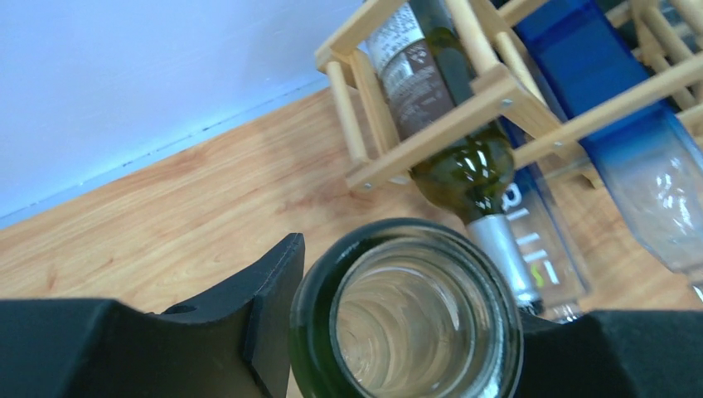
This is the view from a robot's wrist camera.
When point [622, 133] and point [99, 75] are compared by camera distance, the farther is point [99, 75].
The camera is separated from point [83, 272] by 378 mm.
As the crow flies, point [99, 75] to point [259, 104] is 176 mm.
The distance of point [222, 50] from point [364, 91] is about 197 mm.
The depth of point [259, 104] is 470 mm.
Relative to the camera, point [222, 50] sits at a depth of 387 mm.
